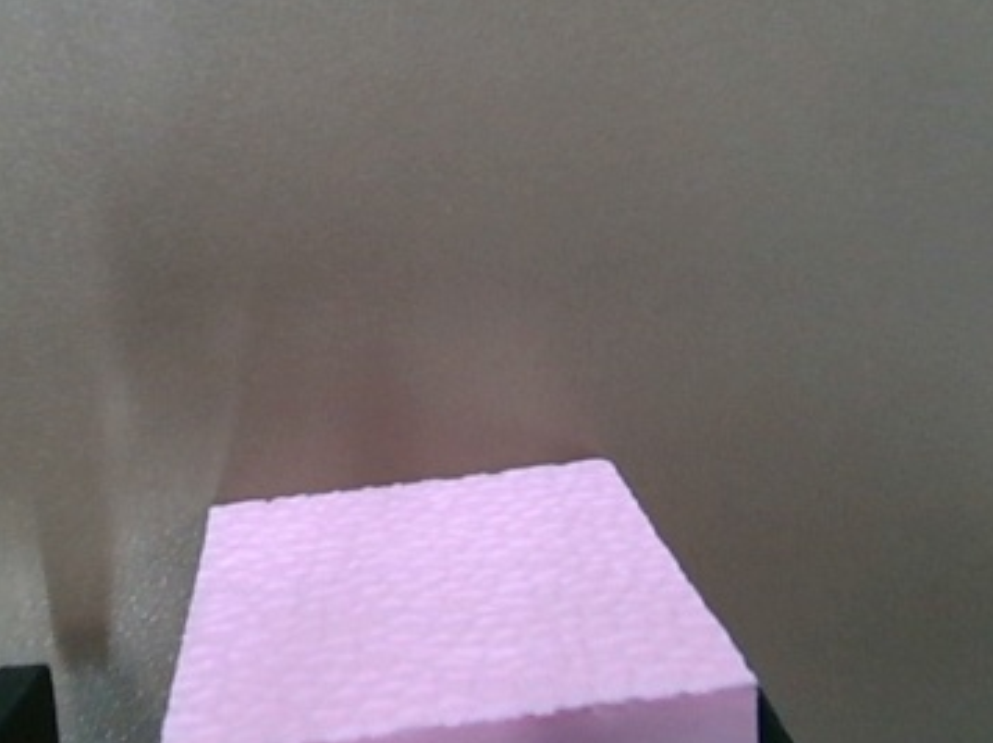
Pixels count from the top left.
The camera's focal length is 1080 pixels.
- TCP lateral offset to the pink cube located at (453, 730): Right 0.011m
